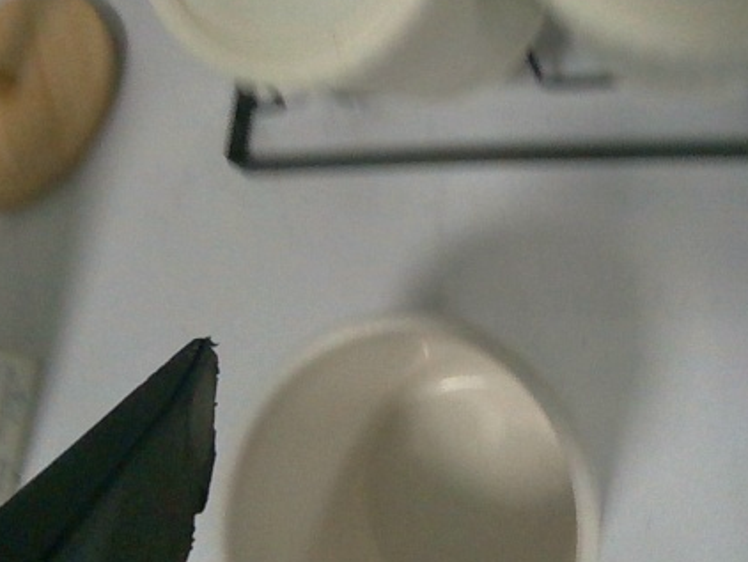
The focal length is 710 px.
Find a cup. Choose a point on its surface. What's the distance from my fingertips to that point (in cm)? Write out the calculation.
Where the fingertips would meet: at (476, 342), depth: about 10.0 cm
Cup: at (410, 468), depth: about 23.3 cm
Ahead = object depth - fingertip depth = 23.3 - 10.0 = 13.3 cm
Right of the fingertips: about -1.1 cm
Down from the fingertips: about 7.2 cm
Distance = sqrt(ahead^2 + right^2 + down^2) = sqrt(13.3^2 + (-1.1)^2 + 7.2^2) = 15.2 cm
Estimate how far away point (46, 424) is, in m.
0.29
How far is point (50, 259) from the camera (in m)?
0.32
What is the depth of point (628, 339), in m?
0.24
